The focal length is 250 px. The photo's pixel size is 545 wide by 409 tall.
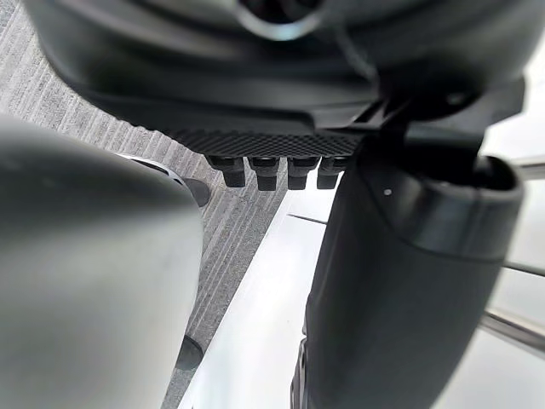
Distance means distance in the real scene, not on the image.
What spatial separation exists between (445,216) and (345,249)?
0.021 metres

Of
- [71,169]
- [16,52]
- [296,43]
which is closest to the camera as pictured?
[296,43]

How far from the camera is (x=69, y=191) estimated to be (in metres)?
0.070

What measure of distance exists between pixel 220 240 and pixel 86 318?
0.539 metres

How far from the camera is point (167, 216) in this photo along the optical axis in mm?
118

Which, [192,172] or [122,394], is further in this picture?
[192,172]

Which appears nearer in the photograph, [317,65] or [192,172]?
[317,65]

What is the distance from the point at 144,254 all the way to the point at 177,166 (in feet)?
1.718

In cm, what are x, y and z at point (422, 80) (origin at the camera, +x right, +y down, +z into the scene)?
(2.4, -2.4, 4.4)

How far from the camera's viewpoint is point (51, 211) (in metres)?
0.067

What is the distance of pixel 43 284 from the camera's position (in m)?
0.065

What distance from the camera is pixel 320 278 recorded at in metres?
0.066

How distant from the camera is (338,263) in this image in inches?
2.29

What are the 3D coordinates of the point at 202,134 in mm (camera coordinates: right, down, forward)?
(-23, -23, 71)

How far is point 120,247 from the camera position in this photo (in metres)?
0.096

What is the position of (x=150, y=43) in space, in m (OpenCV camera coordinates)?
(-0.022, -0.029, 0.042)

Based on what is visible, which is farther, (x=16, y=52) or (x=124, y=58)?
(x=16, y=52)

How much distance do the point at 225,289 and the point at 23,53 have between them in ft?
2.131

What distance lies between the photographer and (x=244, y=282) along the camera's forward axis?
589 millimetres

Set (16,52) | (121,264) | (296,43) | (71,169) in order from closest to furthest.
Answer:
(296,43) → (71,169) → (121,264) → (16,52)

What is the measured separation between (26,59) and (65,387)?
0.724m

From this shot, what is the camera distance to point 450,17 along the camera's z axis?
0.120 ft
